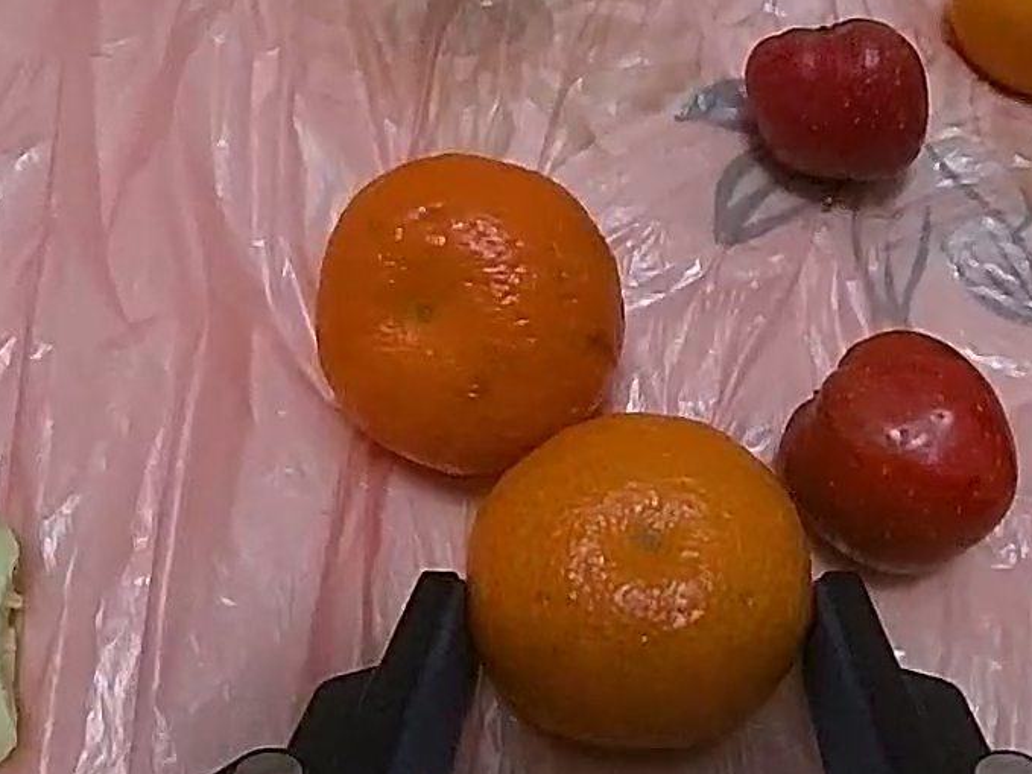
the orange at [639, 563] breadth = 41 mm
